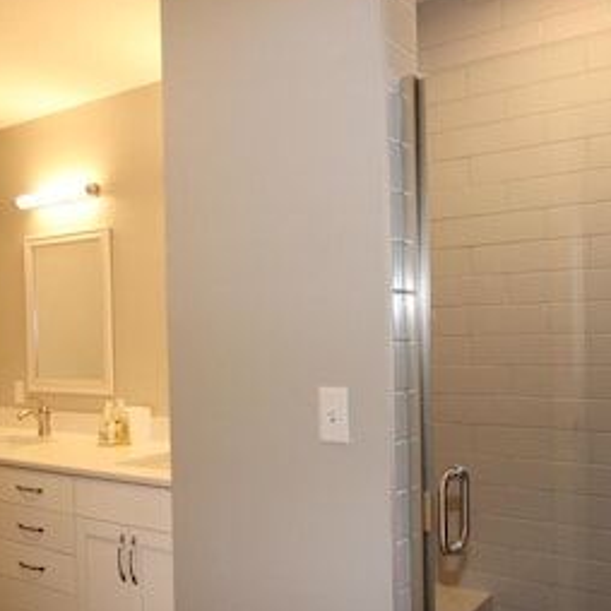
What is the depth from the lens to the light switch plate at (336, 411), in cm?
141.0
